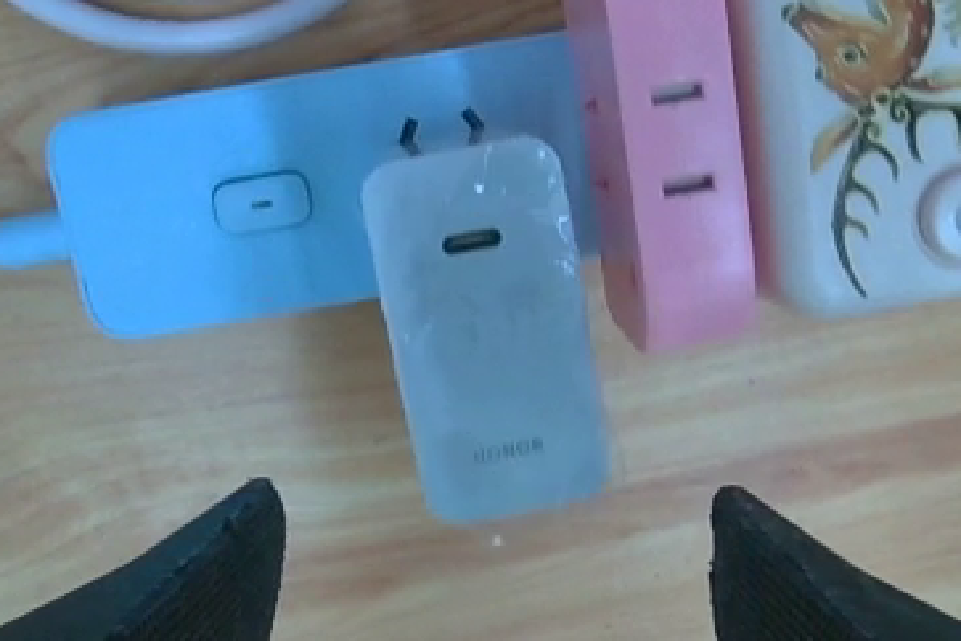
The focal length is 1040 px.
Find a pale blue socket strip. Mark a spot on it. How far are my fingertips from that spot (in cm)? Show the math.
Where the fingertips would meet: pixel (493, 516), depth ≈ 14.9 cm
Pale blue socket strip: pixel (181, 252), depth ≈ 19.6 cm
Forward = object depth − fingertip depth = 19.6 − 14.9 = 4.7 cm
Right of the fingertips ≈ -6.0 cm
Down from the fingertips ≈ -4.3 cm
Distance = √(forward² + right² + down²) = √(4.7² + (-6.0)² + (-4.3)²) = 8.8 cm
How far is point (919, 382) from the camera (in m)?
0.25
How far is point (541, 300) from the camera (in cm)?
14.9
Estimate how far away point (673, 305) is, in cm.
14.8
